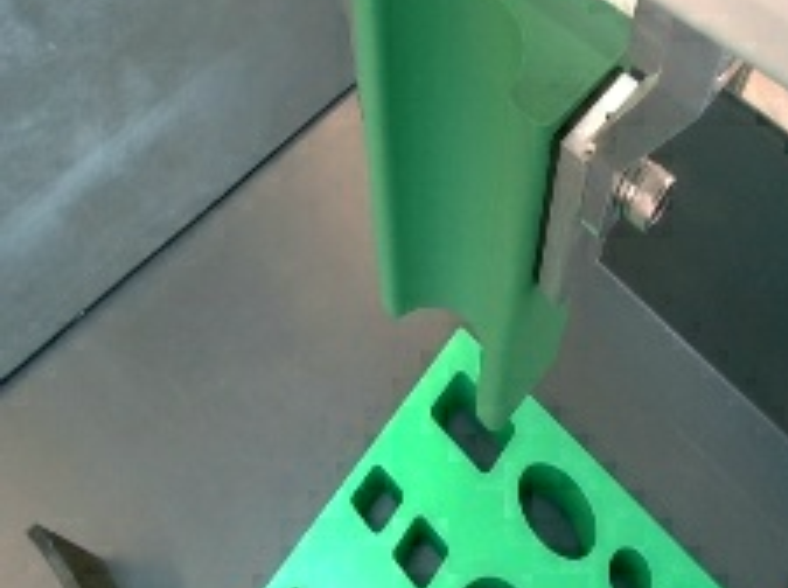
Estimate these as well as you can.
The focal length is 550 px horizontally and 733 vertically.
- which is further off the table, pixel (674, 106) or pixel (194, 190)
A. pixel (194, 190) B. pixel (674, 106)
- B
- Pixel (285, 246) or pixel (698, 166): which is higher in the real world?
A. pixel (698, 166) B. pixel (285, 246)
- A
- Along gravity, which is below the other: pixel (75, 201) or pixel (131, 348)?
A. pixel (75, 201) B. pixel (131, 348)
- B
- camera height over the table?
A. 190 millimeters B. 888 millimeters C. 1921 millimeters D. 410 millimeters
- D
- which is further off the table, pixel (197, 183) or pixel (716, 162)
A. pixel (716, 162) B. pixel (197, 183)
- A
